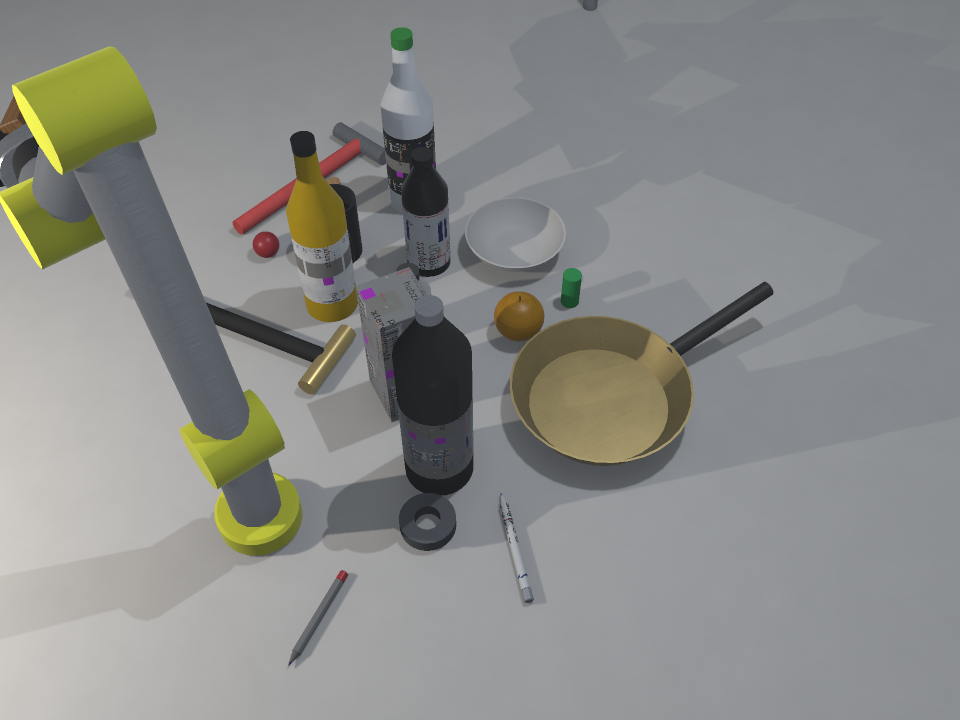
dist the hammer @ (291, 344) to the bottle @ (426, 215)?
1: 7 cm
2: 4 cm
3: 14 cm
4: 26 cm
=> 4
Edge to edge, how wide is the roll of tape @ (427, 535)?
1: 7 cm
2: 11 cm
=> 1
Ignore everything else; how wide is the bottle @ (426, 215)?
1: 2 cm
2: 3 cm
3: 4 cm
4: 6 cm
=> 4
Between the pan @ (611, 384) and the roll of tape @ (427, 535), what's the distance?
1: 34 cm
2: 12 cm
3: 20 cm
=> 1
